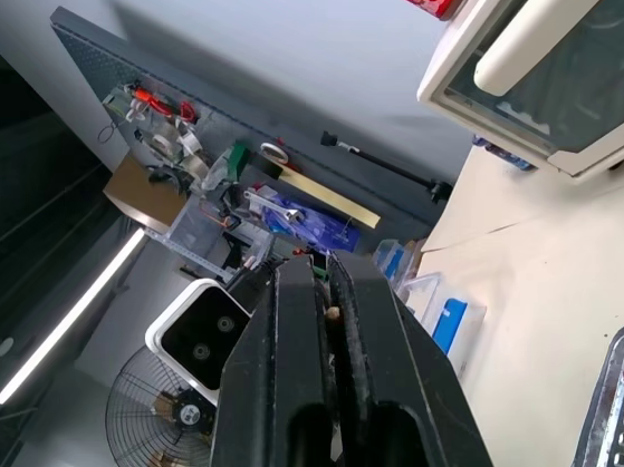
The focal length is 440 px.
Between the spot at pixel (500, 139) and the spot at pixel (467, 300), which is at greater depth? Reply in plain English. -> Farther: the spot at pixel (467, 300)
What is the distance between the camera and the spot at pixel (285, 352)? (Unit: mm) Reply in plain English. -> I'd estimate 63 mm.
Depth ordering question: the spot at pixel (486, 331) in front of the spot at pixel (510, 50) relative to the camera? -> No
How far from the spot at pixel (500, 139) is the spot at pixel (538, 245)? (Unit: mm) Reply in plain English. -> About 124 mm, straight-line.
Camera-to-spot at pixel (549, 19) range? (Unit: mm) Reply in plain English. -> The camera is 277 mm from the spot at pixel (549, 19).
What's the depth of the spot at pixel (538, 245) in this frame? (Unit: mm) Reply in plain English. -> 454 mm from the camera.
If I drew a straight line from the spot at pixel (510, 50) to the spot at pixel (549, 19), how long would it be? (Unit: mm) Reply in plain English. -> Somewhere around 32 mm.
